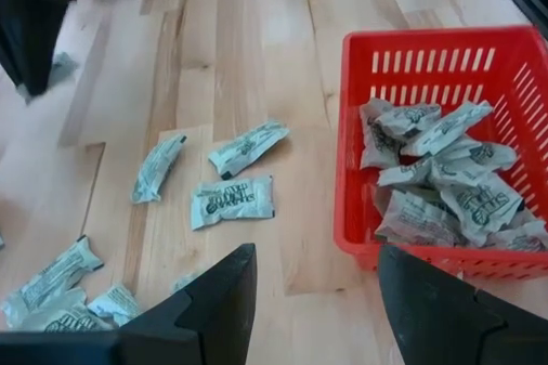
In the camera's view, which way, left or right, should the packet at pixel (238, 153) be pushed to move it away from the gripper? left
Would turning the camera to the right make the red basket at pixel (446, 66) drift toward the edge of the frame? no
